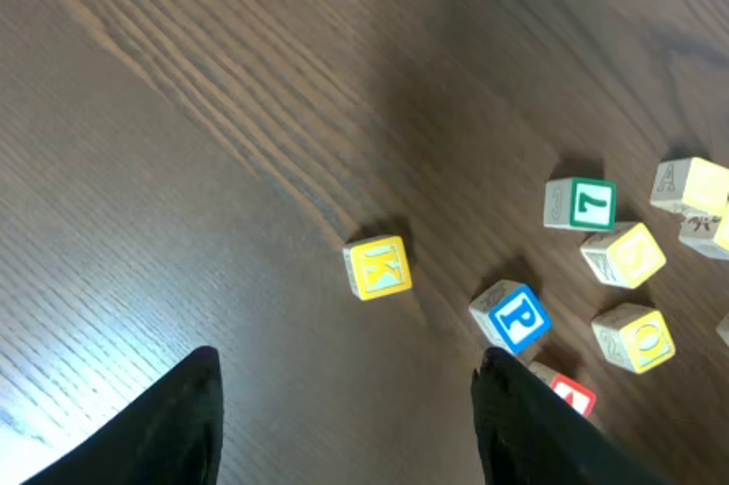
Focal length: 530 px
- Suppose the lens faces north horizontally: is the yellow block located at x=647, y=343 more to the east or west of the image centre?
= east
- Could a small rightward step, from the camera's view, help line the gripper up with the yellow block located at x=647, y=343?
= yes
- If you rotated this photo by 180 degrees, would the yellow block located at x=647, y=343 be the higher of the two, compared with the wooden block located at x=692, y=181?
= yes
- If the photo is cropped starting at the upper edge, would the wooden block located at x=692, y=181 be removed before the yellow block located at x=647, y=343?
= yes
